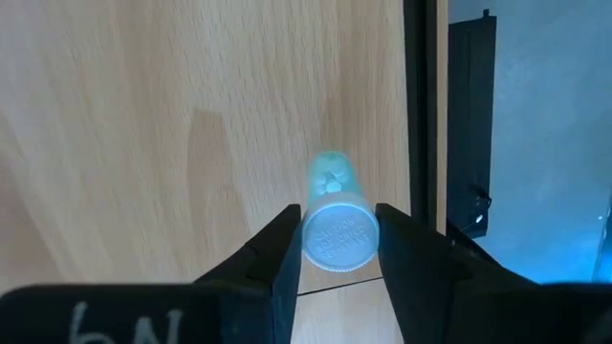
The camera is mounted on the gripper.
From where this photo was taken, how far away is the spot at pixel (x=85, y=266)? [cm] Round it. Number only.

16

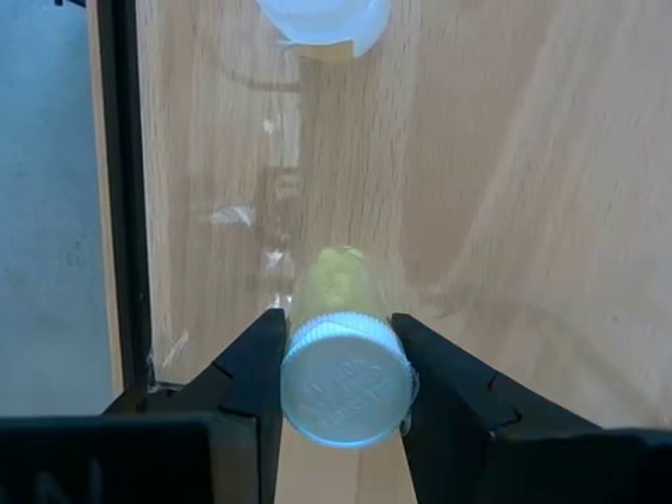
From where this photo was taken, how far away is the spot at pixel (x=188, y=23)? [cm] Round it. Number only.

14

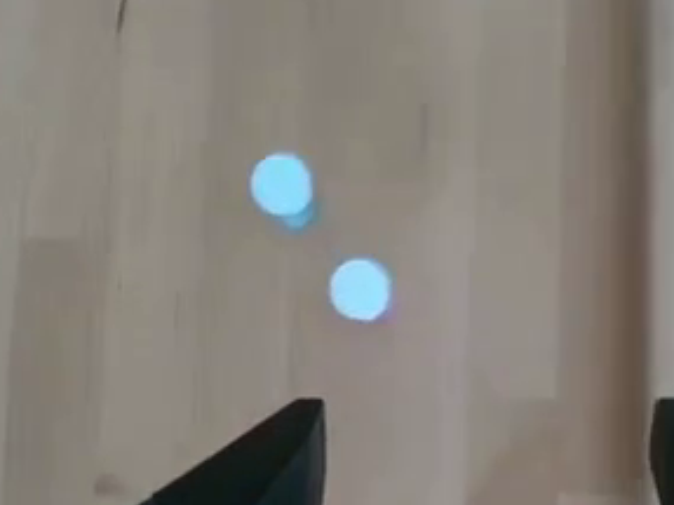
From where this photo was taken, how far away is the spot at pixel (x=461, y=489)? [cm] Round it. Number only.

38

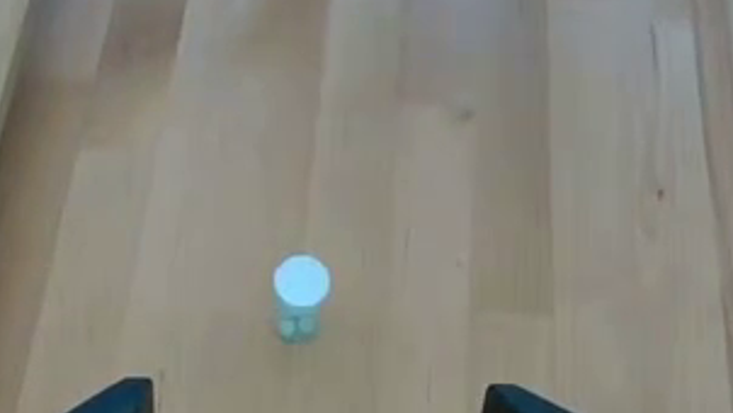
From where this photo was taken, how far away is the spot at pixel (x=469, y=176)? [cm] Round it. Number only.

49

